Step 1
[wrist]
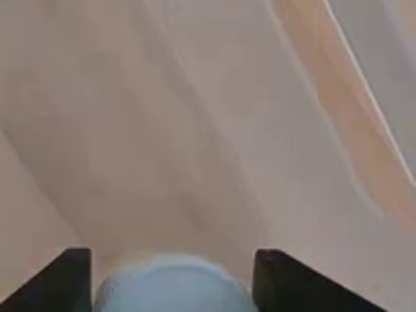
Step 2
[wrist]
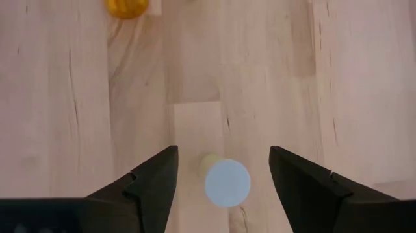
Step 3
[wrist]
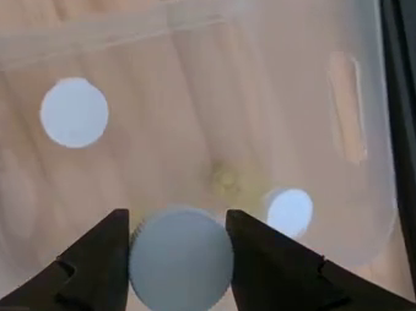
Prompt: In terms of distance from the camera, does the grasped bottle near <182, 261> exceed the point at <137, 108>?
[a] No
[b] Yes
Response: [a] No

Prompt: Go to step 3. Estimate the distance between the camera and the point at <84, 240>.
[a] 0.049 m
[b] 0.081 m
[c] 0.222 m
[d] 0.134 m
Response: [b] 0.081 m

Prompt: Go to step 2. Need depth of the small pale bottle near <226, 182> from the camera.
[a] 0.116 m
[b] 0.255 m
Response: [a] 0.116 m

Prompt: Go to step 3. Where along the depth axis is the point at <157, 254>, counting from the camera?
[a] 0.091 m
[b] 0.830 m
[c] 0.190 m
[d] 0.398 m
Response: [a] 0.091 m

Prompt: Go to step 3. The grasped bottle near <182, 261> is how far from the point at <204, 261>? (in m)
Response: 0.005 m

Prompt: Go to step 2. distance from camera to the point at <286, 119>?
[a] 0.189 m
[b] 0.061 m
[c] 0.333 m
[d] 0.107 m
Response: [a] 0.189 m

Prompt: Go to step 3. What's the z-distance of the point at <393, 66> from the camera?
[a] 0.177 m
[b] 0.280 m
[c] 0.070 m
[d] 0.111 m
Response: [b] 0.280 m

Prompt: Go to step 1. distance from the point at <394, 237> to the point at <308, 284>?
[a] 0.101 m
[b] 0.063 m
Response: [a] 0.101 m

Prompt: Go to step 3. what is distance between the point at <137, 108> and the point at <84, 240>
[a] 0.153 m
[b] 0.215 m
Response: [a] 0.153 m

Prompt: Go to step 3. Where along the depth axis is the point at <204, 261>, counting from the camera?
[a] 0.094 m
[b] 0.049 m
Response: [a] 0.094 m

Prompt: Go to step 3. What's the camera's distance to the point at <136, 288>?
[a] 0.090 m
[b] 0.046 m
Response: [a] 0.090 m

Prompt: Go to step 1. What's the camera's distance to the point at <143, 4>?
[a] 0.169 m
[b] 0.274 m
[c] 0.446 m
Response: [a] 0.169 m

